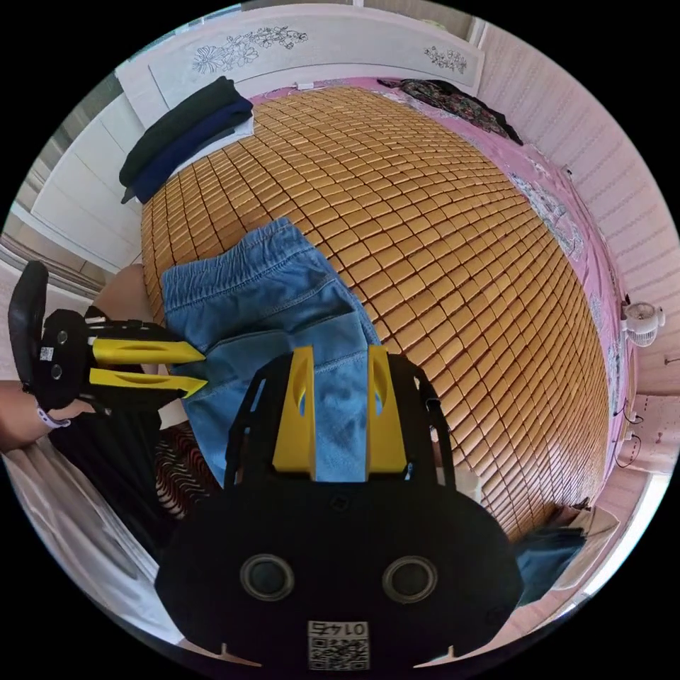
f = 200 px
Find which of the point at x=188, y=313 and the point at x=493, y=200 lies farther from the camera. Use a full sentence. Ranking the point at x=188, y=313 and the point at x=493, y=200 by depth, the farther comes out as the point at x=493, y=200.
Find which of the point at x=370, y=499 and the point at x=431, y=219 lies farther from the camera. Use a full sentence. Ranking the point at x=370, y=499 and the point at x=431, y=219 by depth, the farther comes out as the point at x=431, y=219.
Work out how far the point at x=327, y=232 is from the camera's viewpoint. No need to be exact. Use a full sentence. The point at x=327, y=232 sits 10 inches from the camera.
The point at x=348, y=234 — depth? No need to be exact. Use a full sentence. The z-distance from the camera to the point at x=348, y=234 is 10 inches.
